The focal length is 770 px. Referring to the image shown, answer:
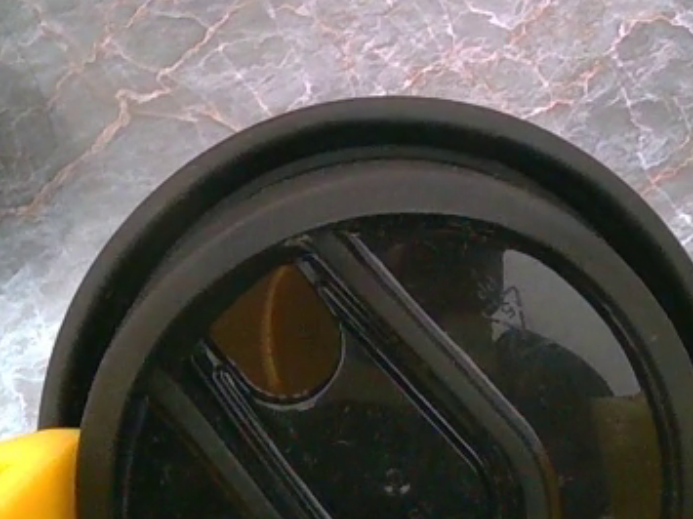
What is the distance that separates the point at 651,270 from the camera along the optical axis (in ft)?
0.32

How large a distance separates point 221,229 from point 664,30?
0.16 meters

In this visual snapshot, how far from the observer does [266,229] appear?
0.09 meters

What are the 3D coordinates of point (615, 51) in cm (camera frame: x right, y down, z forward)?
(7.3, -5.6, 20.0)

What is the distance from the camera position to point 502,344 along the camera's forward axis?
0.308 ft

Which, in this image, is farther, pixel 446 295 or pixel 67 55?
pixel 67 55

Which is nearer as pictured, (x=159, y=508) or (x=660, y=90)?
(x=159, y=508)

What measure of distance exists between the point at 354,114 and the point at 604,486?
55mm

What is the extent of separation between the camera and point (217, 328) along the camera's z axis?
0.303ft

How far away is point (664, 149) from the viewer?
202 mm

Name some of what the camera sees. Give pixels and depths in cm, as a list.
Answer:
- takeout coffee [393, 418]: 9.6 cm

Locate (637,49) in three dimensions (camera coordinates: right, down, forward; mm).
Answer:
(79, -57, 200)

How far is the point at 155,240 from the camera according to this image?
0.321 ft

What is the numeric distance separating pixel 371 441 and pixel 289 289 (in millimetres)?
22

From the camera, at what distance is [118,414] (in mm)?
88

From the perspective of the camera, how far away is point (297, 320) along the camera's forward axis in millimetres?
94

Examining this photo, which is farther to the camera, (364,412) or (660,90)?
(660,90)

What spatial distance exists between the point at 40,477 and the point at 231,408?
0.85 inches
